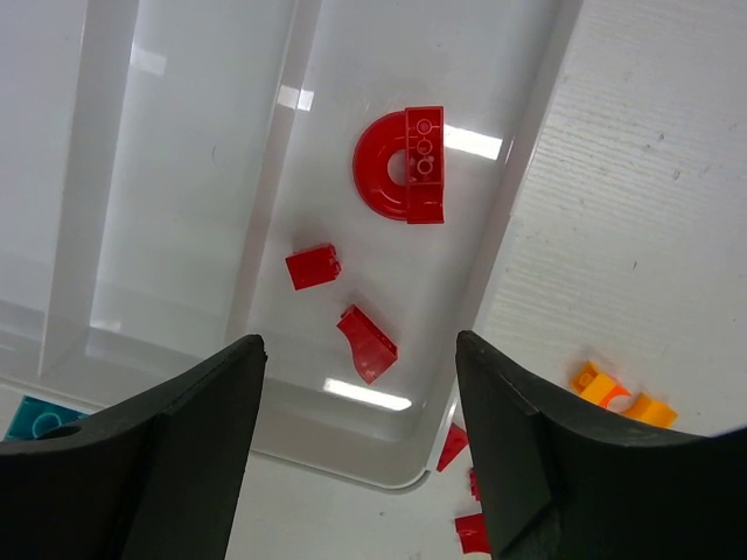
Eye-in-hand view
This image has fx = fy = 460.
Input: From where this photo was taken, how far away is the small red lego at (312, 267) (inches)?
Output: 8.3in
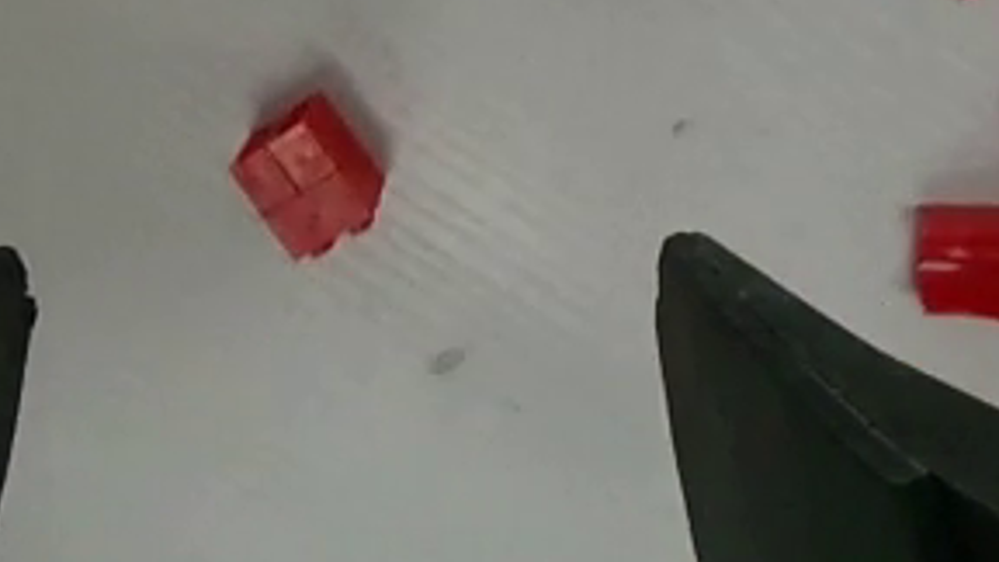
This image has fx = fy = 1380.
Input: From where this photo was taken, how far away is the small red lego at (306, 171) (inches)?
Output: 8.7in
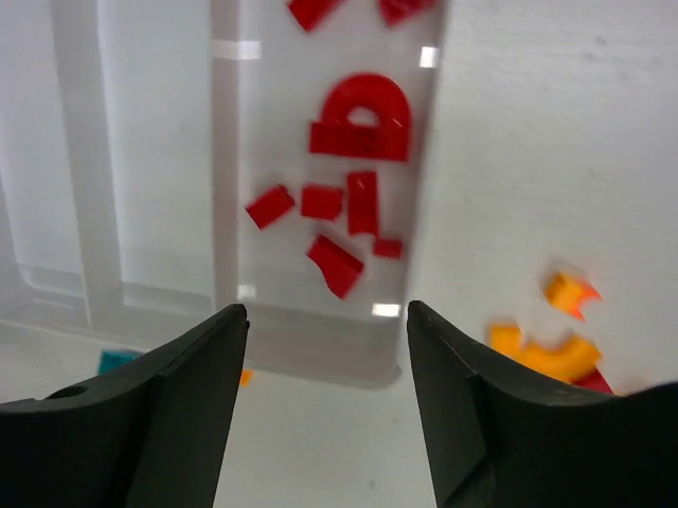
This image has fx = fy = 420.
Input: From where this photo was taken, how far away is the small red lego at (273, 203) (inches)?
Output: 8.7in
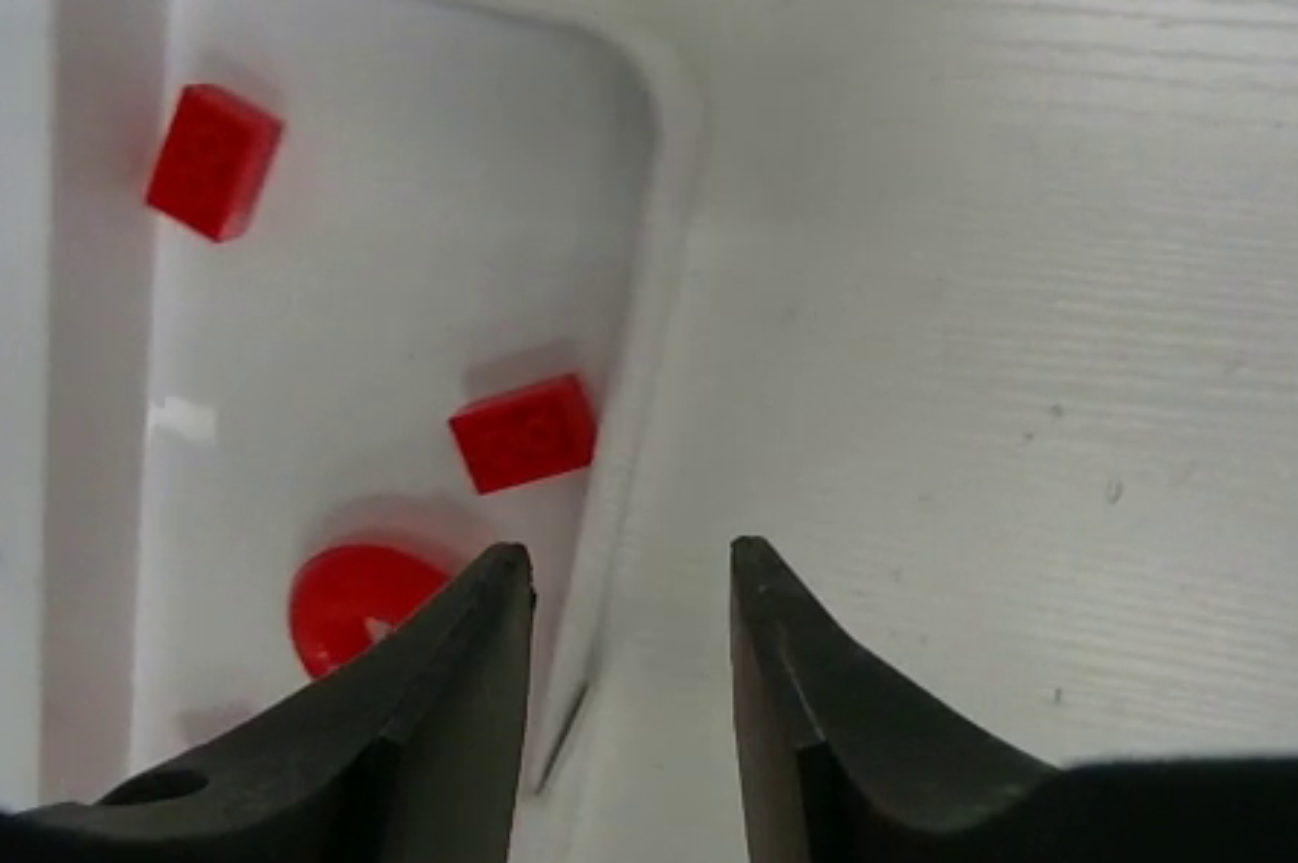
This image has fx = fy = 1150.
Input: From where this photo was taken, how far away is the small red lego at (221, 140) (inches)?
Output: 8.2in
